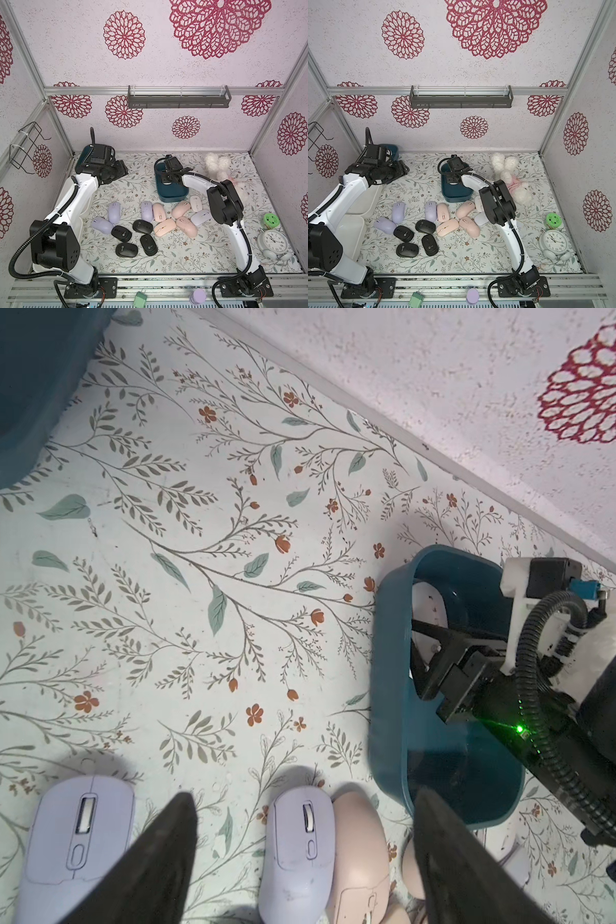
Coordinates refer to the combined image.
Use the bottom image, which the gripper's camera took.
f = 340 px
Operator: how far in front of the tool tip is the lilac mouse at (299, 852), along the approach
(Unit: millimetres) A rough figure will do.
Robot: 98 millimeters.
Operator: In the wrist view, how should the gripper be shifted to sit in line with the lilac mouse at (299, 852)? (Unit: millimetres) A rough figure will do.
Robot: Left: 8 millimeters and down: 189 millimeters.
